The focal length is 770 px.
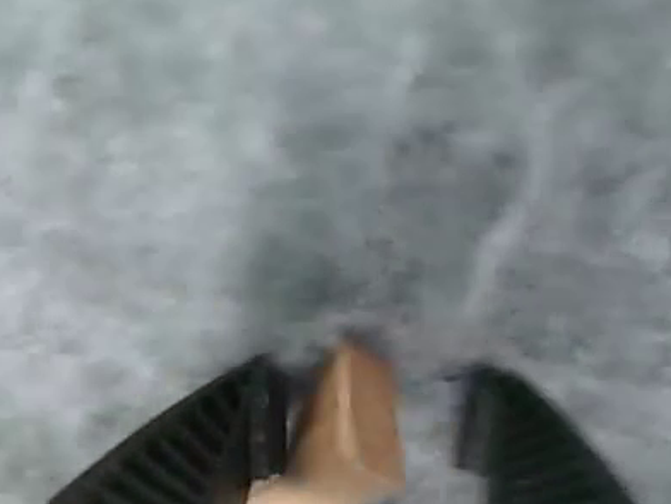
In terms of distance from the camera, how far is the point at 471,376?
4.75 inches

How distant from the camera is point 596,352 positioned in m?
0.12

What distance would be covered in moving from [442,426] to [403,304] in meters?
0.02

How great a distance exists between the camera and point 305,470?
0.11 meters

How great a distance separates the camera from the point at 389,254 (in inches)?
4.47

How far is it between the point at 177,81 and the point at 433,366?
5.7 centimetres

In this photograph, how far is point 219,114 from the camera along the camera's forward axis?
10.6 cm

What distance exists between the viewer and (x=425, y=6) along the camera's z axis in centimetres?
10.1

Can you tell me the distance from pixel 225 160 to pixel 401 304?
34mm

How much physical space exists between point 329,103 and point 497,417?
0.05m

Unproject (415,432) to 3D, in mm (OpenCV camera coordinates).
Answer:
(13, 29, 124)

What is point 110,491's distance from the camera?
94 millimetres

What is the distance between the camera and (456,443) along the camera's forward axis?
0.12 m

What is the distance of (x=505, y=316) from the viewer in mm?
117

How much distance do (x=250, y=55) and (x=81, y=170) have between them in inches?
1.15

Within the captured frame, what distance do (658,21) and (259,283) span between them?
6.5 centimetres

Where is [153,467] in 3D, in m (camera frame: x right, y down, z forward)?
(-0.023, 0.027, 0.099)

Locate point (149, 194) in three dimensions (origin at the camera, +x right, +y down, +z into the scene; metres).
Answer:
(-0.027, -0.008, 0.111)

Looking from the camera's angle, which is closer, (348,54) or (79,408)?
(348,54)
